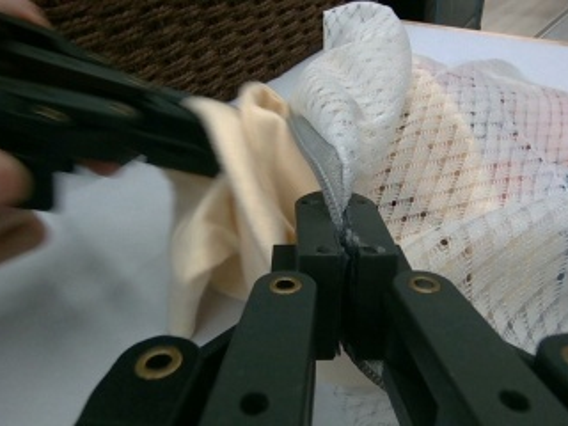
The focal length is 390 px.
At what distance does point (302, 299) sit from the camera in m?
0.069

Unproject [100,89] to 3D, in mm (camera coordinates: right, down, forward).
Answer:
(-69, -47, 150)

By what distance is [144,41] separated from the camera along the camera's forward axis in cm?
28.2

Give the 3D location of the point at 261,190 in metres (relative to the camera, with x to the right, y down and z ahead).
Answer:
(-0.007, -0.007, 0.122)

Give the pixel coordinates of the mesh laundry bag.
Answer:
(538, 196)

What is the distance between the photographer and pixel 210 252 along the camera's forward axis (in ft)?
0.536

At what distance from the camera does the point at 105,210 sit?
27.4 centimetres

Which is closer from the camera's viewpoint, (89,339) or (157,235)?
(89,339)

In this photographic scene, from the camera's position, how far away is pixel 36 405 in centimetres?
17.6

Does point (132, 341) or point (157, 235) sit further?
point (157, 235)

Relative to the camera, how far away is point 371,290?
0.259ft

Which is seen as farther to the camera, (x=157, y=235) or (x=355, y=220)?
(x=157, y=235)

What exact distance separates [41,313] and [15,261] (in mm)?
58

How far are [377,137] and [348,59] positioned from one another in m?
0.036

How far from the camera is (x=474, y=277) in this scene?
119mm

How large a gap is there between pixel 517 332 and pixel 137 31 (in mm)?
289

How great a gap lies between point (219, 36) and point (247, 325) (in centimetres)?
30.8

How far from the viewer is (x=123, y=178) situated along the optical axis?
0.299 m
